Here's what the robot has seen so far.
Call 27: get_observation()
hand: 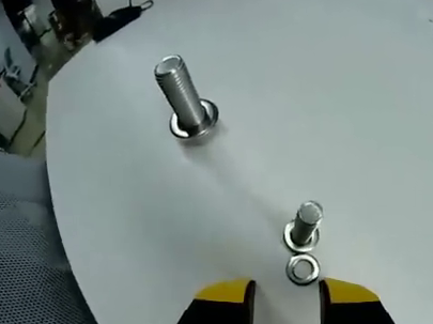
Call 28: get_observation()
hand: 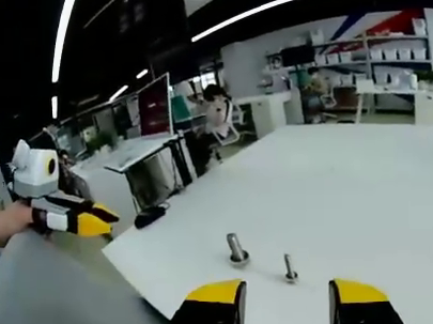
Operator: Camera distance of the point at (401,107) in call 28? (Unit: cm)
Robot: approximately 370.9 centimetres
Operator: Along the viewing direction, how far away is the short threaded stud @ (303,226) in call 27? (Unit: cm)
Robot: approximately 7.6 centimetres
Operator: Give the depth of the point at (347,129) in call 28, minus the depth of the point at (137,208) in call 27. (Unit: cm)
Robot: 81.4 centimetres
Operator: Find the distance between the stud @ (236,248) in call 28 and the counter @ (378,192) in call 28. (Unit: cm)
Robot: approximately 36.7 centimetres
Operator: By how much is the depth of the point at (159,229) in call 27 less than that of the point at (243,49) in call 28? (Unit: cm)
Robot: 599.4 centimetres
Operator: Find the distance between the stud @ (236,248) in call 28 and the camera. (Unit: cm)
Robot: approximately 37.3 centimetres
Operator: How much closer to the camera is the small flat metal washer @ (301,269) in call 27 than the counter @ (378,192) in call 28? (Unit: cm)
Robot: 32.5 centimetres
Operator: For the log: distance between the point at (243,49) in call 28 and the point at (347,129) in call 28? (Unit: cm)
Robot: approximately 605.9 centimetres
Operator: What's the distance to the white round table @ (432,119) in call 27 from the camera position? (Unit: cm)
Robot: approximately 12.9 centimetres
